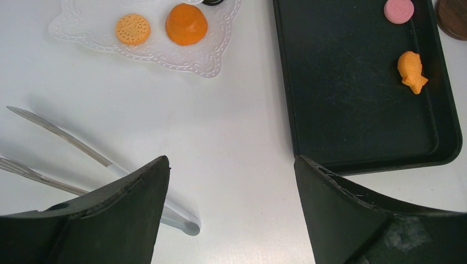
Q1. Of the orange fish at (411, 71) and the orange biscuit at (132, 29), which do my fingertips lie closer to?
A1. The orange biscuit.

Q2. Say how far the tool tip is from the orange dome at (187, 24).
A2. 258mm.

